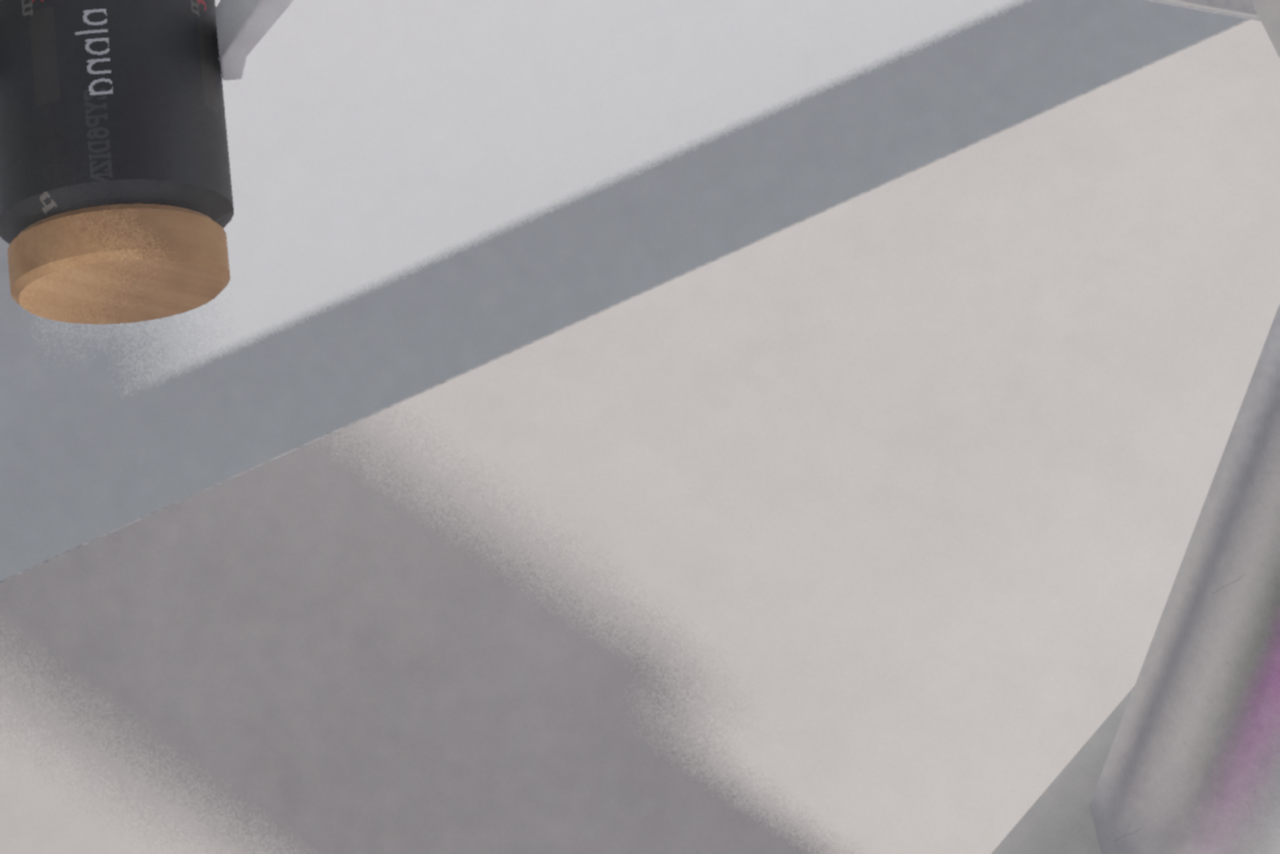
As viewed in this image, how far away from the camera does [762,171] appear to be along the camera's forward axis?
1449mm

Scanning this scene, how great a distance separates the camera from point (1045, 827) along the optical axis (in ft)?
3.09

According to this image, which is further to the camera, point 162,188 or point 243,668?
point 243,668

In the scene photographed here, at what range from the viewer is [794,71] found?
1.41 meters

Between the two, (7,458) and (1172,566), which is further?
(7,458)

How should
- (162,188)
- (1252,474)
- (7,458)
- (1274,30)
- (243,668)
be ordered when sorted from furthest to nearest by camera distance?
(7,458), (243,668), (162,188), (1252,474), (1274,30)

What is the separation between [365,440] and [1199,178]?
293mm

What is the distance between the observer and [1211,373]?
1295mm

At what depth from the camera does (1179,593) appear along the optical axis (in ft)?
2.75

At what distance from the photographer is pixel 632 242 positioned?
4.726 ft

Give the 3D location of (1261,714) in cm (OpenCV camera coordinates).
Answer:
(12.6, 5.8, 81.8)

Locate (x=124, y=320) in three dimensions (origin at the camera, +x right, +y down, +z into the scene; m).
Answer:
(-0.137, -0.028, 1.069)

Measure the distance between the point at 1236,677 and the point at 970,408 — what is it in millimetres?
473

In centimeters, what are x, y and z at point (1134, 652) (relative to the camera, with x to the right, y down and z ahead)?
(15.2, 6.9, 123.6)

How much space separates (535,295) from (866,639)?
250 millimetres

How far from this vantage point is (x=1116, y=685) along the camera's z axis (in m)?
1.23

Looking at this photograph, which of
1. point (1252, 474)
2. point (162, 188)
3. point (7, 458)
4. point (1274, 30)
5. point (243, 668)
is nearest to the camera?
point (1274, 30)

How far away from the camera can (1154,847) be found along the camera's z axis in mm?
890

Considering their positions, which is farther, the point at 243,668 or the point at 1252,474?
the point at 243,668

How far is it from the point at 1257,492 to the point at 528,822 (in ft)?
1.52

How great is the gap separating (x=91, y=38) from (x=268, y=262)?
1.006 ft

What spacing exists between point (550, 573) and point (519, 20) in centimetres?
18.6

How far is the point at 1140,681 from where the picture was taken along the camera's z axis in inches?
34.58
